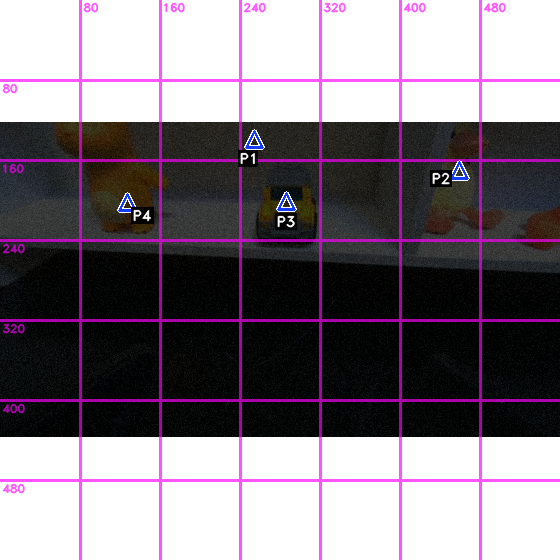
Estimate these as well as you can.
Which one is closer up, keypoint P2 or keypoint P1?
Keypoint P2.

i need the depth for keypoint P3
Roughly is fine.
280 millimetres.

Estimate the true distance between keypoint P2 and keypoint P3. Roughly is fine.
205 millimetres.

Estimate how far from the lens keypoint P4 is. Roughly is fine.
313 millimetres.

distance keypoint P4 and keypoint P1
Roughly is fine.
206 millimetres.

